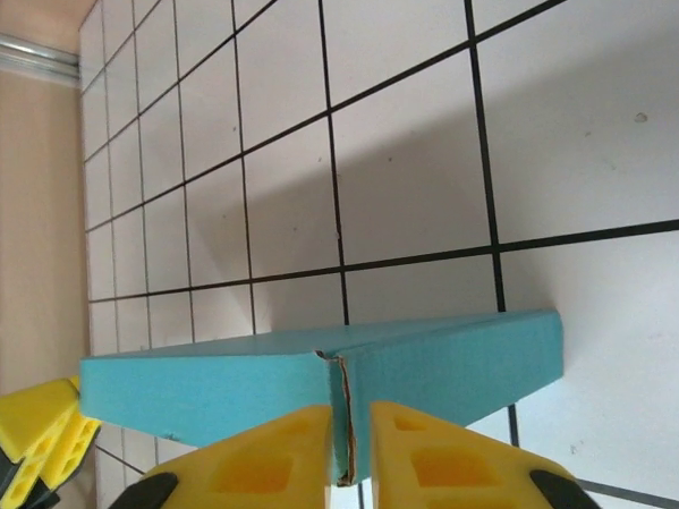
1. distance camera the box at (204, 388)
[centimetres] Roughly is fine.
Roughly 13 centimetres
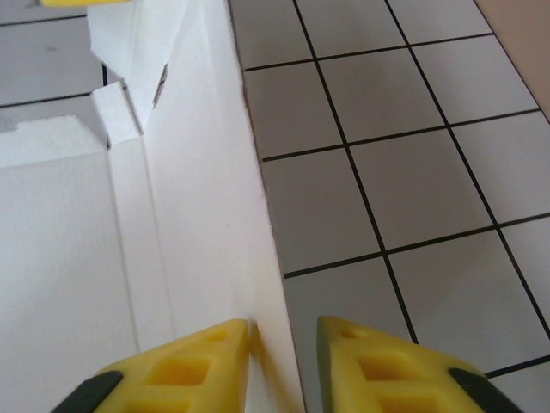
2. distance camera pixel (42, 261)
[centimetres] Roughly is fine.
Roughly 24 centimetres
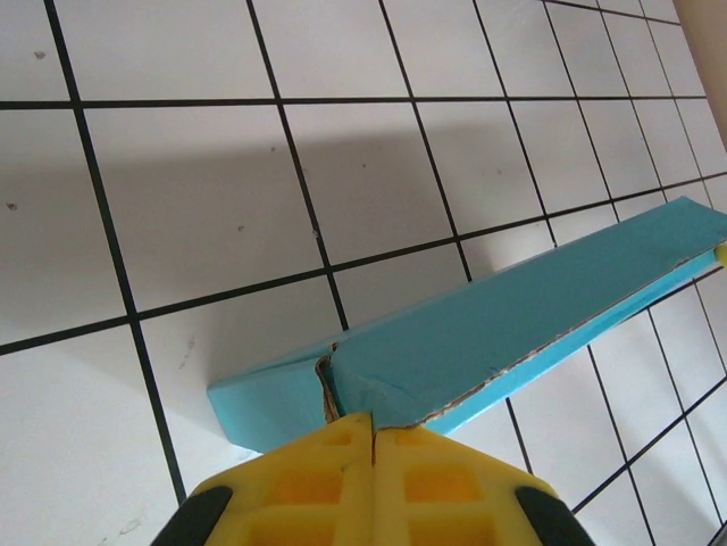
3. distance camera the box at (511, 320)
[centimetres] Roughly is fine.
Roughly 11 centimetres
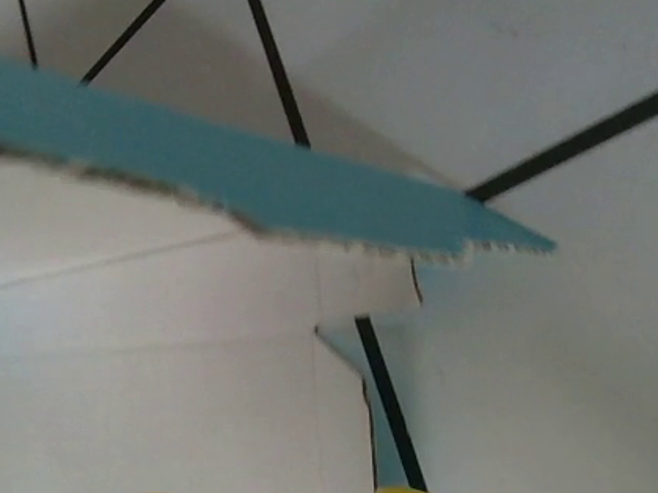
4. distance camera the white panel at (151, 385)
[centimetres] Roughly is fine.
Roughly 18 centimetres
